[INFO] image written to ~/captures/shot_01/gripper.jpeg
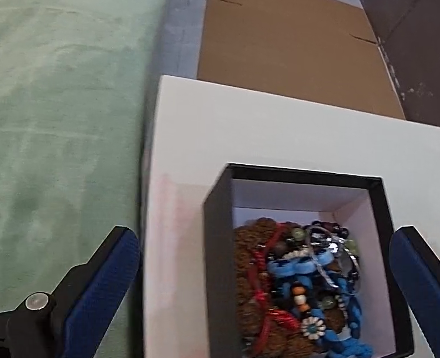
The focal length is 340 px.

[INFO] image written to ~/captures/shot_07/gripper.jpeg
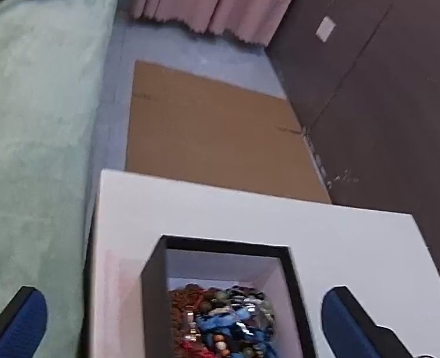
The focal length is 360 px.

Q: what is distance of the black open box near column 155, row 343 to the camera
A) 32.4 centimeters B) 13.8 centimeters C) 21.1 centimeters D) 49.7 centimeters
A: C
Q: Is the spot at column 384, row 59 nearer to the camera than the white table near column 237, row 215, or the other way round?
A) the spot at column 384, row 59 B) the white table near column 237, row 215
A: B
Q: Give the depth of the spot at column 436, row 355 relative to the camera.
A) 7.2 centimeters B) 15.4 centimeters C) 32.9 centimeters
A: C
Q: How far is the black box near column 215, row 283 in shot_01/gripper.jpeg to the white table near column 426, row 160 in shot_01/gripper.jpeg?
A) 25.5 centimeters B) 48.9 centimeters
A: A
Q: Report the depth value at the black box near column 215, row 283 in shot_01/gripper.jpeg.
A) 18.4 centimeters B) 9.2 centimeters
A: A
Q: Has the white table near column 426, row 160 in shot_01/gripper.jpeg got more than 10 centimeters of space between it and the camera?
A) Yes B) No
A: A
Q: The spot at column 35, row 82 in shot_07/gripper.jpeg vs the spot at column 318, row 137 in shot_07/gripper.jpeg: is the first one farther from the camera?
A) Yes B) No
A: B
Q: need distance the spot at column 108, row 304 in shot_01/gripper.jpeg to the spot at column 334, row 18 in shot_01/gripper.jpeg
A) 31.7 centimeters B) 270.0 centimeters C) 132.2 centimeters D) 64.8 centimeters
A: C
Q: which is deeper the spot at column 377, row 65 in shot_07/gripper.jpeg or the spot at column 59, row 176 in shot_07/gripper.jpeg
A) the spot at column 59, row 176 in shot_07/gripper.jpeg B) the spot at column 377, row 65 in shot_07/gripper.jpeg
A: B
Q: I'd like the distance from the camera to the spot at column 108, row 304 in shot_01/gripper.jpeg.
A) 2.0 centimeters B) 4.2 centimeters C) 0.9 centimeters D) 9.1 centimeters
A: D
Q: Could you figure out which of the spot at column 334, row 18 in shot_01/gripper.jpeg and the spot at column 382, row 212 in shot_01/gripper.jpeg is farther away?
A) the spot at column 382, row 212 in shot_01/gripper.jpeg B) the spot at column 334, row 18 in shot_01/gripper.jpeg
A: B
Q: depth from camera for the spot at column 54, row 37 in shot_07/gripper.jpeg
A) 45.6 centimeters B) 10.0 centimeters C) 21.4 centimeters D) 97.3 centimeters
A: A
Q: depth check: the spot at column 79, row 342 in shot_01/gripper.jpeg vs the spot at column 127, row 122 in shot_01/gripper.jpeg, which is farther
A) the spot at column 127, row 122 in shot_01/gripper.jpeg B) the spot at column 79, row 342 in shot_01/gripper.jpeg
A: A
